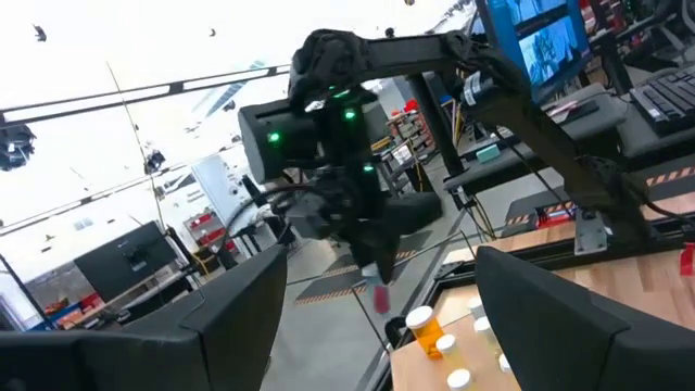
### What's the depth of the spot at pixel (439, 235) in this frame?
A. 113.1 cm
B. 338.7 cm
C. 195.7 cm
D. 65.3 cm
B

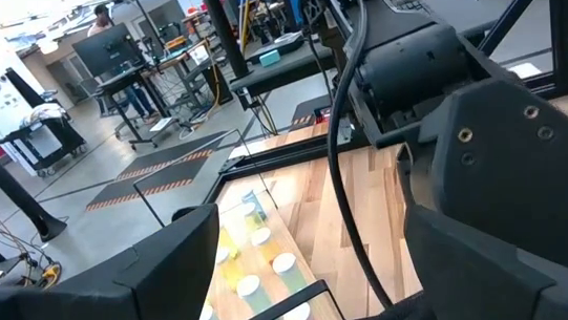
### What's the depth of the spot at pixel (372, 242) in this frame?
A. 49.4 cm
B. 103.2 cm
A

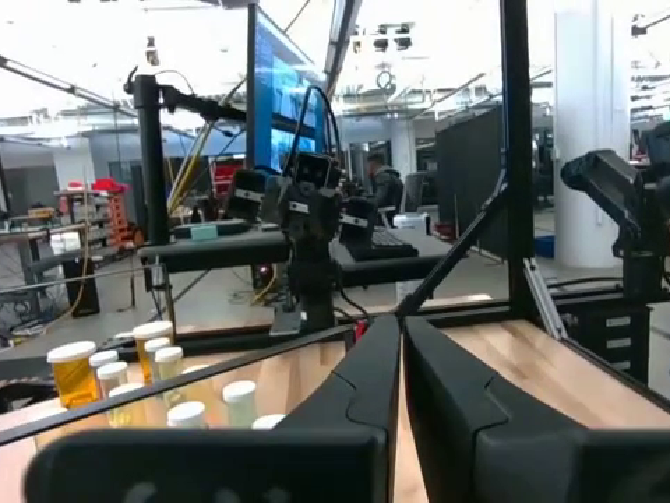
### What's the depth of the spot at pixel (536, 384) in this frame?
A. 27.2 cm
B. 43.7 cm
B

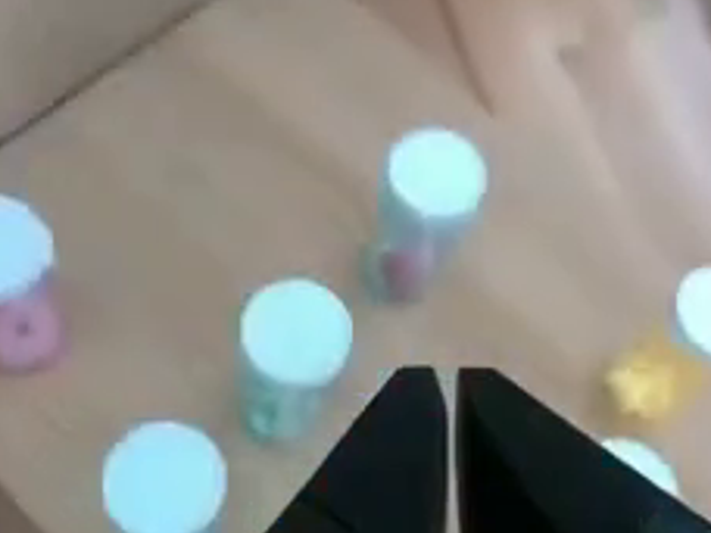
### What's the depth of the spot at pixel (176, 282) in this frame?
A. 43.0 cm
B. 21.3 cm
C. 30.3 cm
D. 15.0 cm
C

